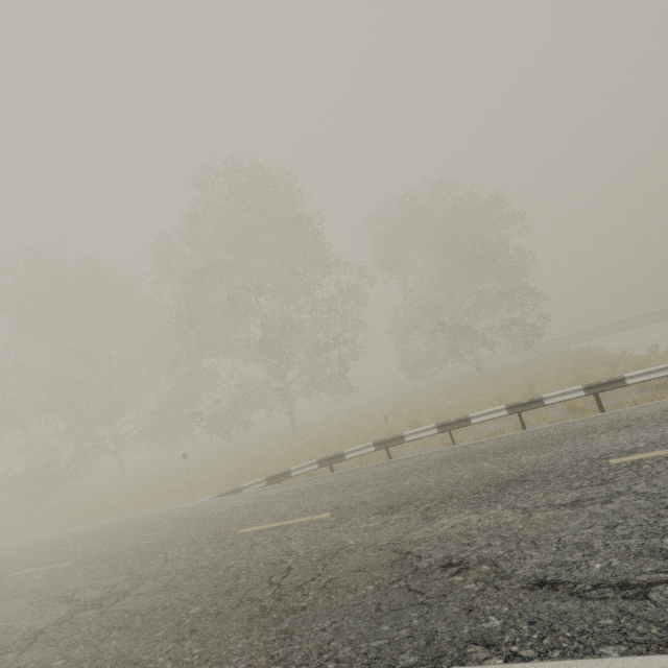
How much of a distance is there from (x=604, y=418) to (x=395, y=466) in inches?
211

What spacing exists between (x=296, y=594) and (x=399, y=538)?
1.70m

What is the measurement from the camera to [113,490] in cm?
2142

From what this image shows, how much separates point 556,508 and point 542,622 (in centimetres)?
207

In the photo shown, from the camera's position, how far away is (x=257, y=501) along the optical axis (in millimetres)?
9578

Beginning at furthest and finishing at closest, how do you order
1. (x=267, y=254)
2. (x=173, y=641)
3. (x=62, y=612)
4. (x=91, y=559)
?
(x=267, y=254) > (x=91, y=559) > (x=62, y=612) > (x=173, y=641)

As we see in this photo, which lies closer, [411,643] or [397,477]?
[411,643]

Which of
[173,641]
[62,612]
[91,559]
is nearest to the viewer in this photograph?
[173,641]

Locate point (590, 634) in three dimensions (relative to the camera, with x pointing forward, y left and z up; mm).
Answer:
(2896, -2222, -2602)

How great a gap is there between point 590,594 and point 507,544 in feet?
3.66

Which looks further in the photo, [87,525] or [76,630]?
[87,525]

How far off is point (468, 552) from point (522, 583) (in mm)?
835

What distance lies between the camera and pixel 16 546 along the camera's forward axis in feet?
43.1

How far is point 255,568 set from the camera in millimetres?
5621

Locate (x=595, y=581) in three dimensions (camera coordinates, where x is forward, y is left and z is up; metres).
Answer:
(3.38, -2.65, -2.51)

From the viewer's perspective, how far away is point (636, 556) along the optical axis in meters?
3.54

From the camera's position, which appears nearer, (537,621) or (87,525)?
(537,621)

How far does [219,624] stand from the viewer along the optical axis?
446 centimetres

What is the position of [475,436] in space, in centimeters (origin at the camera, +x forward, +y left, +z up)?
(1011, -428, -311)

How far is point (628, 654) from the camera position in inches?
104

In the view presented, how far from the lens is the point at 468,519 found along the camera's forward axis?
5.19 m

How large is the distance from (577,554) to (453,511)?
196cm
